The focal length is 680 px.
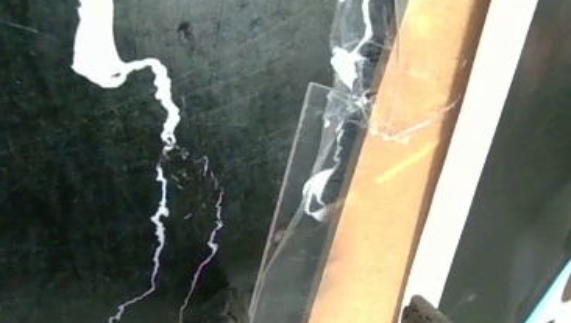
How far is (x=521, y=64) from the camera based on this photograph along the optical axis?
0.507 ft

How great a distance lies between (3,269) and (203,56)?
48 millimetres

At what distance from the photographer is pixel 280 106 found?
123mm

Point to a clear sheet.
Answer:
(286, 231)

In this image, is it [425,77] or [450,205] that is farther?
[450,205]

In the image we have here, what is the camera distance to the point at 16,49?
9.4 cm

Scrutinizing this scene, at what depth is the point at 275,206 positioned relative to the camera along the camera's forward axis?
138 millimetres

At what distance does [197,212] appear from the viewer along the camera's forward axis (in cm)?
12.8

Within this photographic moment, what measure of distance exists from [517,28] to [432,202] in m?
0.046

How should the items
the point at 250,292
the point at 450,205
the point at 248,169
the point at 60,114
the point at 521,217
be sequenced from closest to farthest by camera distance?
the point at 60,114
the point at 248,169
the point at 250,292
the point at 450,205
the point at 521,217

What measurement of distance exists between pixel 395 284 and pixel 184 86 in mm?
97

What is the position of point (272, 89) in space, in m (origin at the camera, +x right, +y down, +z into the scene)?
(-0.002, -0.012, 0.120)

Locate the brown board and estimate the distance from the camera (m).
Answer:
(372,247), 0.165 m

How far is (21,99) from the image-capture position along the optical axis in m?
0.098

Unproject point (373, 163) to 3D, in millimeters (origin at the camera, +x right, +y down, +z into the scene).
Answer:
(19, 1, 147)

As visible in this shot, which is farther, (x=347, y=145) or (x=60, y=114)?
(x=347, y=145)

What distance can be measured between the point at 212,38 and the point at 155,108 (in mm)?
14

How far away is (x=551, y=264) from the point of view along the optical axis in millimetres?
231

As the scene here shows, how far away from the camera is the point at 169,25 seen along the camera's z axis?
0.338ft
